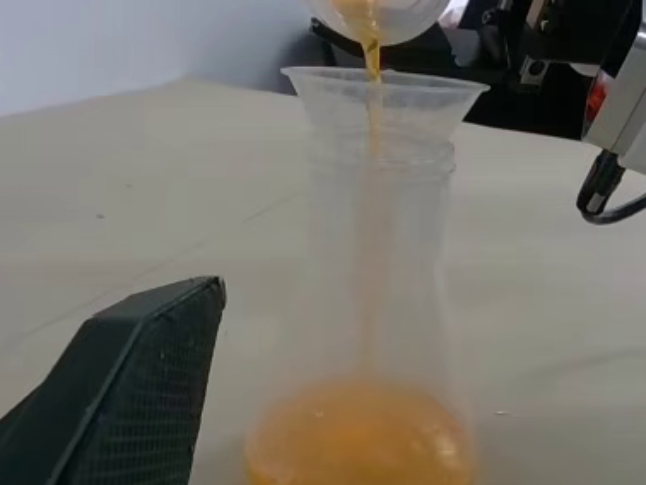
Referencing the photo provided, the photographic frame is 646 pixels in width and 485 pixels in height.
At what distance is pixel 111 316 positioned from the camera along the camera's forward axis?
0.080 meters

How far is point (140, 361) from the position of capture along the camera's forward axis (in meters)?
0.073

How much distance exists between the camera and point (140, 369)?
7.3cm

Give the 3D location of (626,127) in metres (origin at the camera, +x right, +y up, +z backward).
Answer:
(0.088, 0.034, -0.188)

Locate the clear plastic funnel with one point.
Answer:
(383, 103)

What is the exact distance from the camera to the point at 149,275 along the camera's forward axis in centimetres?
40.8

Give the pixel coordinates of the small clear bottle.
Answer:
(368,311)

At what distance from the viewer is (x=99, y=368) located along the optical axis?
0.230 feet

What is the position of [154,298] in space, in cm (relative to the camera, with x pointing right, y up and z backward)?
(-2.1, -0.7, -8.8)

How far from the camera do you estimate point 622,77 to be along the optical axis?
18.1 centimetres

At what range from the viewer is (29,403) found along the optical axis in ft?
0.217

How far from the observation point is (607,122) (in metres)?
0.191
